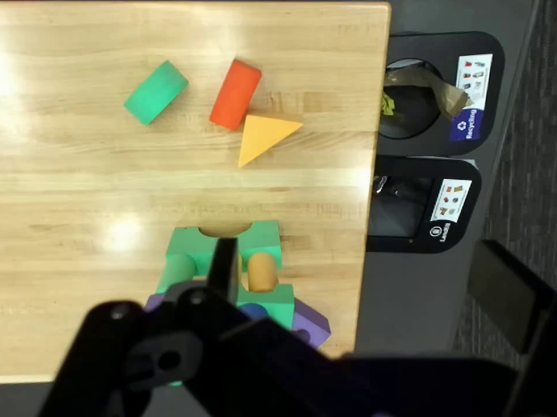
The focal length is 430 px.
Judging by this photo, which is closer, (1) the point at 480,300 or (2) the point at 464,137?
(1) the point at 480,300

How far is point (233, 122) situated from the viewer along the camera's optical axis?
51.2 cm

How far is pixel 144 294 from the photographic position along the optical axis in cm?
66.5

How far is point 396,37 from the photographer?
38.24 inches

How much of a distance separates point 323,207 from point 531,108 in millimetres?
1370

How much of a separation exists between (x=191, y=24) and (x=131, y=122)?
146 mm

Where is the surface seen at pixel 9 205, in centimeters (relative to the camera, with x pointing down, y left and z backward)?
(-0.4, 37.4, -59.1)

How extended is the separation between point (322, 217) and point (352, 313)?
185 millimetres

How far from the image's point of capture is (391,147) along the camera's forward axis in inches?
42.47

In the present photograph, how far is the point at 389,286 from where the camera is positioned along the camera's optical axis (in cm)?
181.9

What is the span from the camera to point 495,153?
5.430 feet

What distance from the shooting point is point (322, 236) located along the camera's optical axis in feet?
2.073

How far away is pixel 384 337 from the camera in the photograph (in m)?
1.945

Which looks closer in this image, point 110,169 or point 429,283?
point 110,169

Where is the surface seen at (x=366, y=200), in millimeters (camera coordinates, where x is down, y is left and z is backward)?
(-12, -127, -610)

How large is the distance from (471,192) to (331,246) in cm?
65.8

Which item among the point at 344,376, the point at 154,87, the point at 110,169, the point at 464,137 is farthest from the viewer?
the point at 464,137

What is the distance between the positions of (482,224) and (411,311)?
487 millimetres

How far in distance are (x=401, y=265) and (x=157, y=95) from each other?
1484 millimetres

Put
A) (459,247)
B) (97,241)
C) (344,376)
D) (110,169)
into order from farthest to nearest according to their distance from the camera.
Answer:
(459,247) > (97,241) > (110,169) > (344,376)

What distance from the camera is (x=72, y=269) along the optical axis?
638 millimetres

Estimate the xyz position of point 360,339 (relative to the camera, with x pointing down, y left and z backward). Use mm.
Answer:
(600, -374, -1940)

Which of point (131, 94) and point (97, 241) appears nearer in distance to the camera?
point (131, 94)
